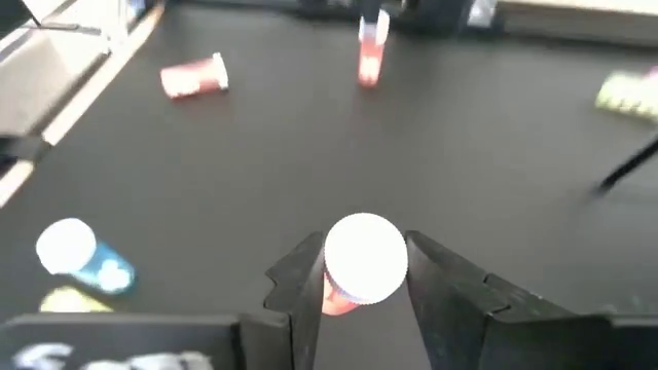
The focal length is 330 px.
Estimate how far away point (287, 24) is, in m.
0.429
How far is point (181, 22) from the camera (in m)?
0.429
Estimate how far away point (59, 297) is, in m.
0.218
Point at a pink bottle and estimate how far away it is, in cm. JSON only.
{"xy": [362, 262], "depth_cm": 9.9}
